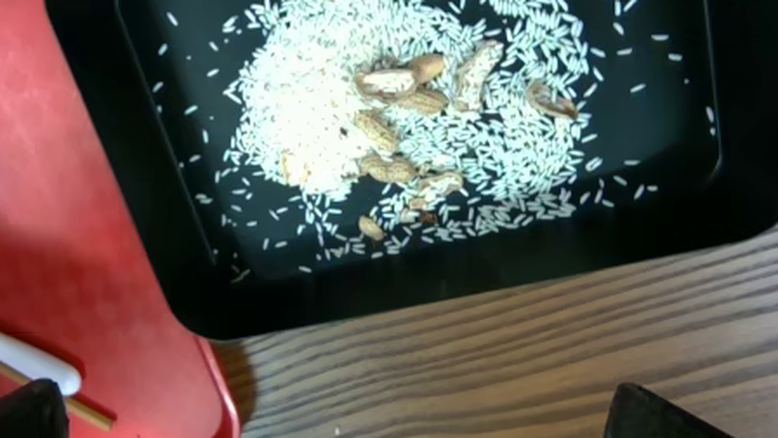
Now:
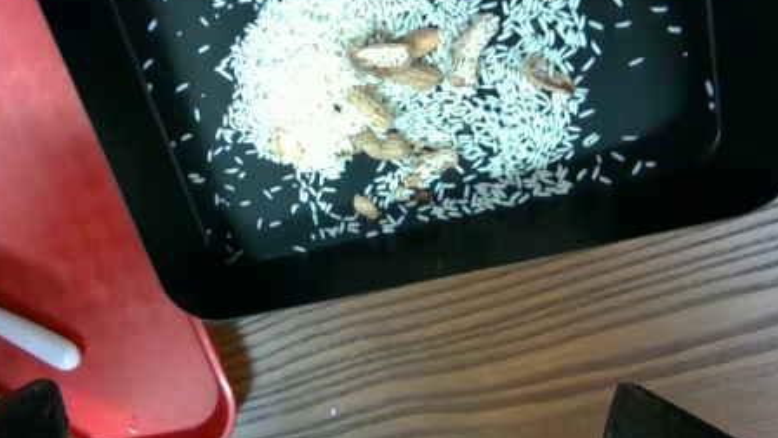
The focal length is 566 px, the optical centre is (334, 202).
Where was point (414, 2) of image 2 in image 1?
[419, 29]
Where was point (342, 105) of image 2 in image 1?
[349, 128]
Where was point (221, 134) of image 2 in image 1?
[229, 156]
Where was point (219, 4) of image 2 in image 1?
[228, 29]
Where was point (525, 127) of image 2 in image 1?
[528, 151]
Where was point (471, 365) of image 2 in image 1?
[475, 386]
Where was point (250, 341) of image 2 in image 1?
[255, 360]
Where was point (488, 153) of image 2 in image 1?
[492, 177]
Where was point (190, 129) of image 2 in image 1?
[198, 151]
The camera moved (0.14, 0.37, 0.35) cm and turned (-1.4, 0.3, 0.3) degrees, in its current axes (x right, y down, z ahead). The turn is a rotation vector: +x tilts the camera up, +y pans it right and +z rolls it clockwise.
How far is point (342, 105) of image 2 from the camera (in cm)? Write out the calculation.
In image 1: (349, 128)
Lens distortion: small
With the camera's turn undone = (349, 128) rotated by (1.4, -0.3, -0.3) degrees = (346, 114)
Parallax in y = 114 - 105 = 9 px, too small to triangulate
Estimated depth ≈ 25.6 cm
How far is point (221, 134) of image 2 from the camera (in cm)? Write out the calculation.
In image 1: (229, 156)
Lens distortion: small
With the camera's turn undone = (229, 156) rotated by (1.4, -0.3, -0.3) degrees = (225, 143)
Parallax in y = 143 - 134 = 9 px, too small to triangulate
Estimated depth ≈ 27.4 cm
